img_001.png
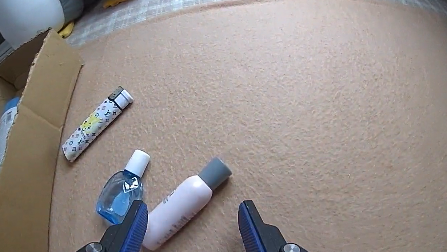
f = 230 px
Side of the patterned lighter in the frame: left.
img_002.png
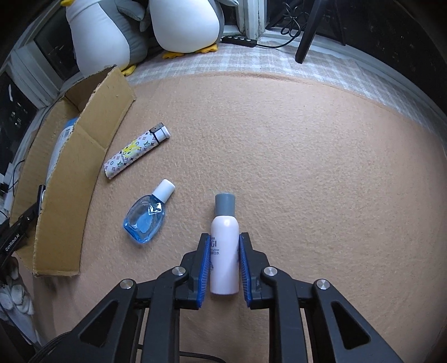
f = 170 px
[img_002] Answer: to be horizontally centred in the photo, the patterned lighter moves right.
